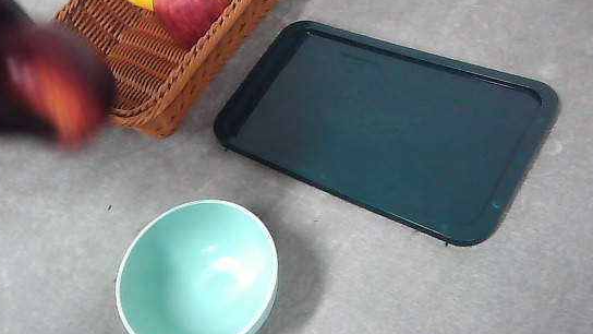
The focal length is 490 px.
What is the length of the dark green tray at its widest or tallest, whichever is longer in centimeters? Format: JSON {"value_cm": 27.4}
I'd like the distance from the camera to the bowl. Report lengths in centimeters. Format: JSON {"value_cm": 40.8}
